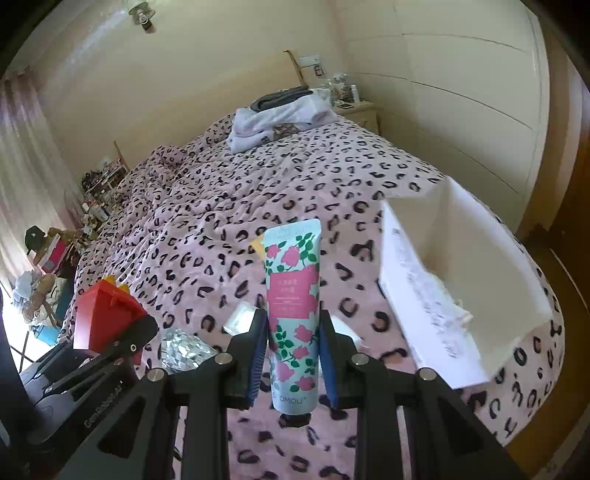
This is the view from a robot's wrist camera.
Input: Depth of the white open box @ x=461, y=295 from the viewer, in centimeters? Don't use digits.
Output: twenty-six centimetres
Input: Work out how much farther the point at x=321, y=72 lies from the camera than the floral hand-cream tube @ x=293, y=302 does. [centimeters] Don't use digits.
Output: one hundred twenty-nine centimetres
Input: Which of the point at x=300, y=233 or the point at x=195, y=120 is the shorter distance from the camera?
Output: the point at x=300, y=233
Input: Which one is closer up, the point at x=440, y=343 or the point at x=160, y=328?
Output: the point at x=440, y=343
Input: Find the depth of the point at x=474, y=211. [centimeters] Don't use digits.
Output: nineteen centimetres
Input: i need the depth for the point at x=458, y=113
[centimeters] Don't use digits.
Output: sixty-seven centimetres
Input: What is the direct line distance between the white open box @ x=461, y=295 and the point at x=458, y=113, in centimeters? Don't use digits.
Output: ninety-seven centimetres
